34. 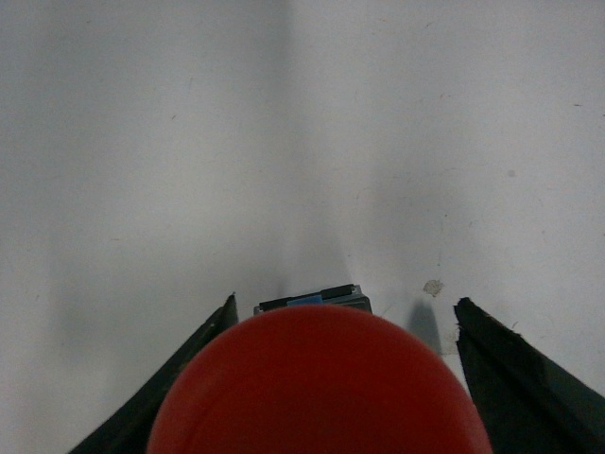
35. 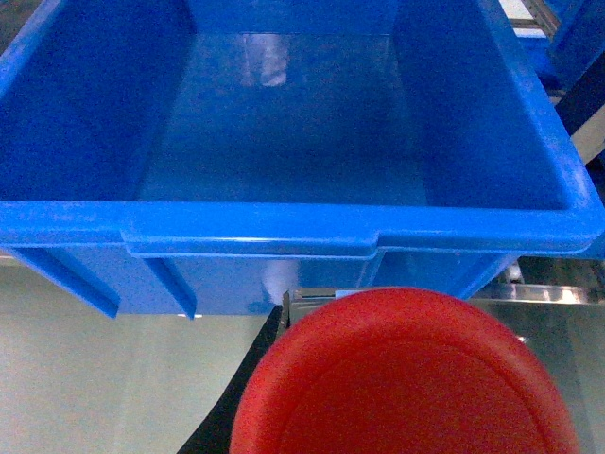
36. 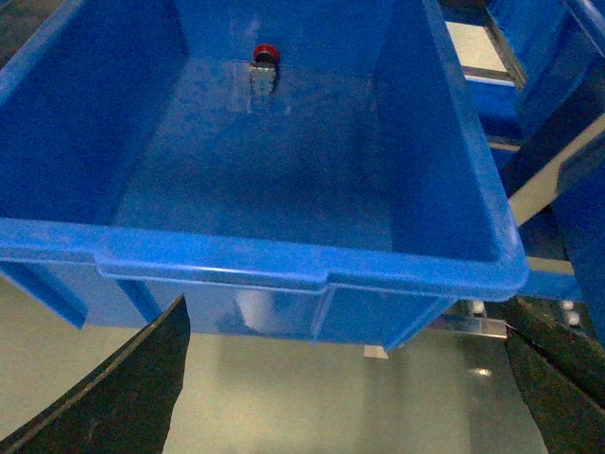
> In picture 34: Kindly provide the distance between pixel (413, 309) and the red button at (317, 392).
6.0 cm
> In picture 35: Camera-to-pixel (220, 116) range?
48.4 cm
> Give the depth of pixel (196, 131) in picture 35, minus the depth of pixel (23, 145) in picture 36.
19.1 cm
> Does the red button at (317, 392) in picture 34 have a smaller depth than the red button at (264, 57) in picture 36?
yes
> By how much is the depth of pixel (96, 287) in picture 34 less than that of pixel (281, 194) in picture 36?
35.3 cm
